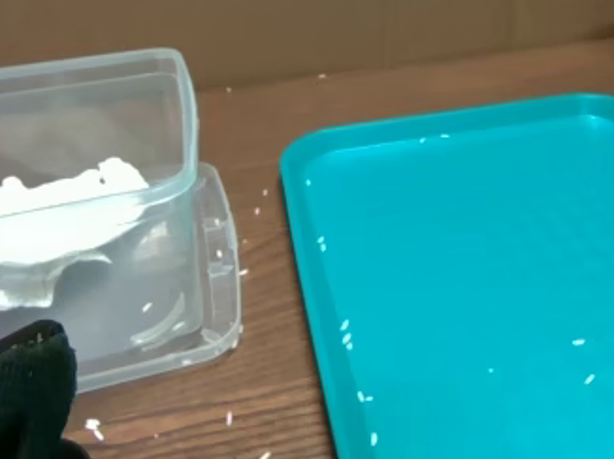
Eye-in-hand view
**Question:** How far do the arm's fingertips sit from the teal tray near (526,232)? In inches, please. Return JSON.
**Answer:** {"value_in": 12.4}

